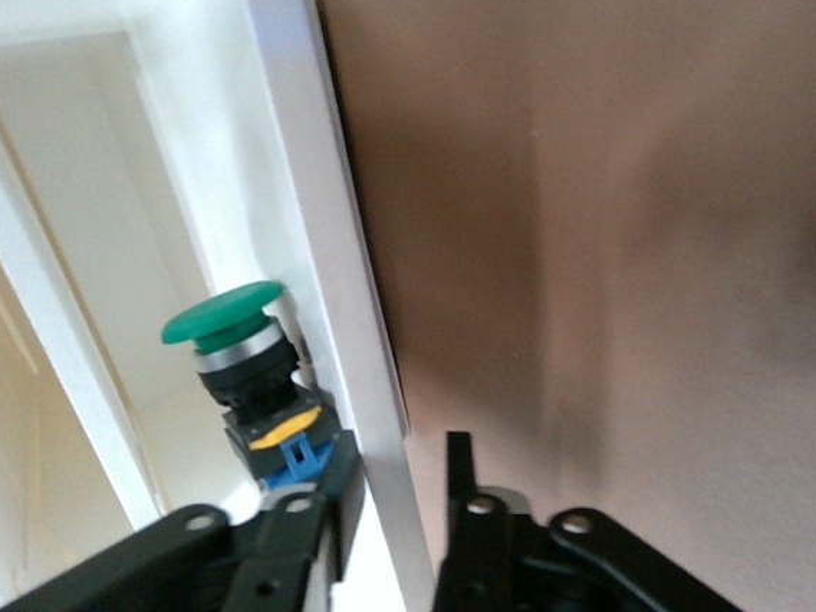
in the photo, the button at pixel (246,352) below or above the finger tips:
above
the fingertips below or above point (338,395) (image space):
below
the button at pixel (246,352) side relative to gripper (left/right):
left
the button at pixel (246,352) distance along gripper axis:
3.7 cm
